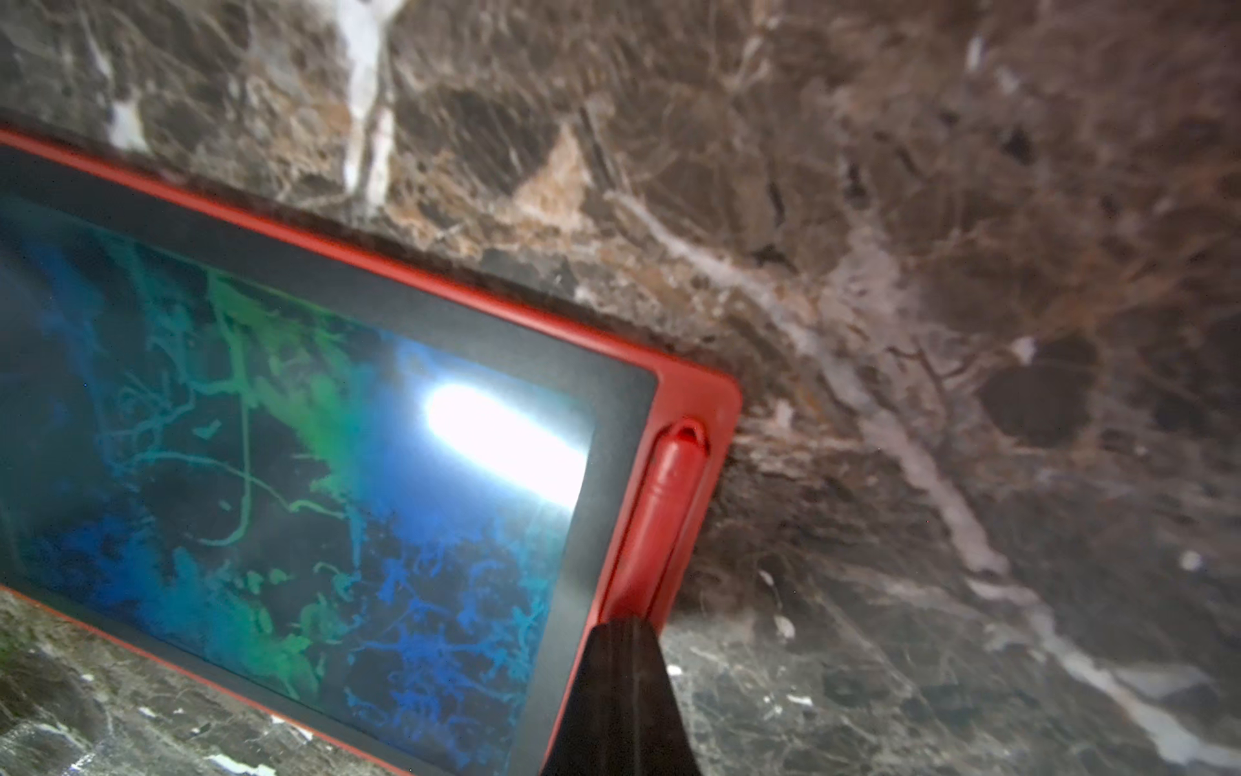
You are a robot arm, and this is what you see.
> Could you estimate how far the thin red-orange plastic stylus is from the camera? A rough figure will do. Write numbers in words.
eighty-four millimetres
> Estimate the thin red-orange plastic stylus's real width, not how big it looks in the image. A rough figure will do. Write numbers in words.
eleven millimetres
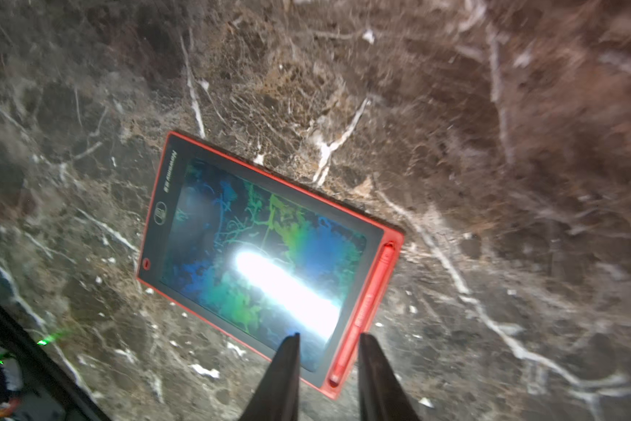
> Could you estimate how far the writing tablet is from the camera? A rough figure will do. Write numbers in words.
two hundred seven millimetres
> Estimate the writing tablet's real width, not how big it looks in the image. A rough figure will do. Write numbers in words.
one hundred forty-six millimetres
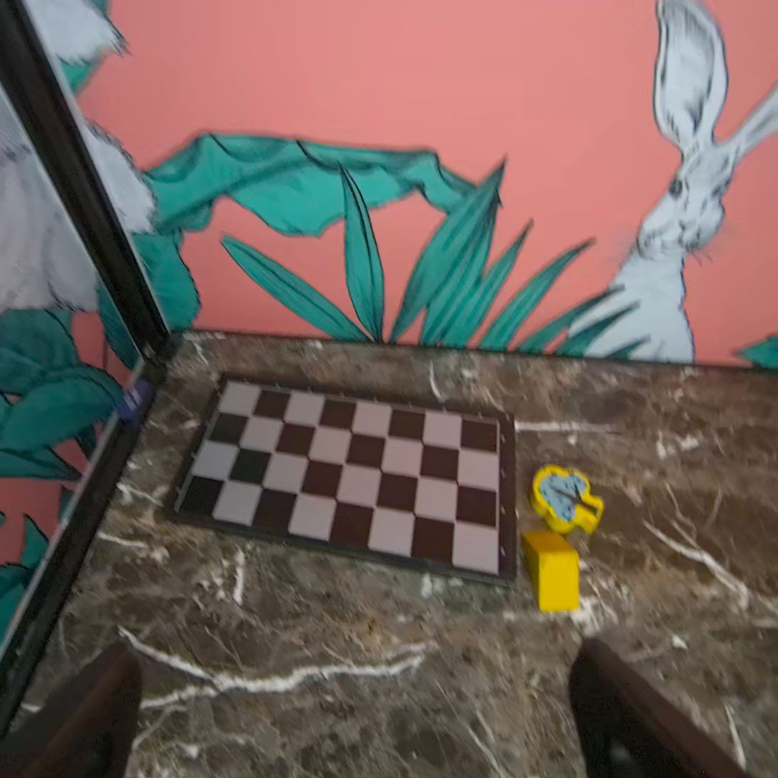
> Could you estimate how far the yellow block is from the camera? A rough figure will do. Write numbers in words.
three hundred fifty-seven millimetres
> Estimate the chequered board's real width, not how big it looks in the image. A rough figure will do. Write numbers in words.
one hundred thirty-five millimetres
